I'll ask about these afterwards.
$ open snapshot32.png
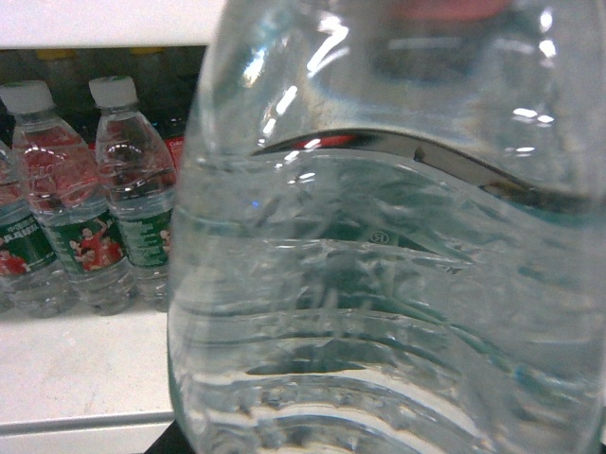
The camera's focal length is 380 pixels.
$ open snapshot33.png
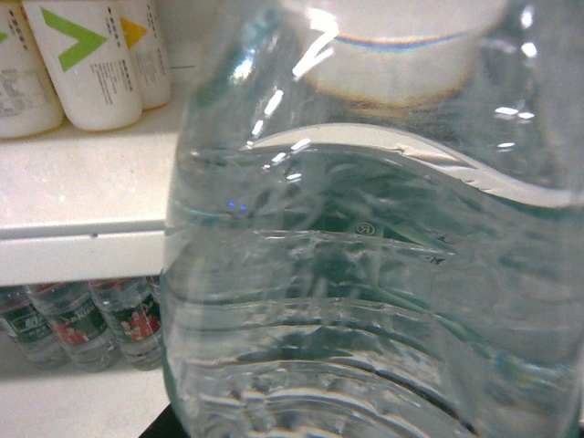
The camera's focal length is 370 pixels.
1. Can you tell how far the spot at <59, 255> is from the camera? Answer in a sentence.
In this image, the depth of the spot at <59, 255> is roughly 8.2 inches.
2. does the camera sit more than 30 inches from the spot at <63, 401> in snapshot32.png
no
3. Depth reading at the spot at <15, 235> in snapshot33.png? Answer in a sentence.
In camera coordinates, the spot at <15, 235> in snapshot33.png has a depth of 8.0 inches.
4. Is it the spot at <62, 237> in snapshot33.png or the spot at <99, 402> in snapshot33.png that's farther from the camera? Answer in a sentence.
Between the spot at <62, 237> in snapshot33.png and the spot at <99, 402> in snapshot33.png, the greater distance from the camera belongs to the spot at <99, 402> in snapshot33.png.
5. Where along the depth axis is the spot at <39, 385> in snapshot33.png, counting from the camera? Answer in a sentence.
Along the camera's viewing axis, the spot at <39, 385> in snapshot33.png is 17.7 inches out.
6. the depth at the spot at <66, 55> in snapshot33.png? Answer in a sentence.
The estimated depth of the spot at <66, 55> in snapshot33.png from the camera is 11.1 inches.
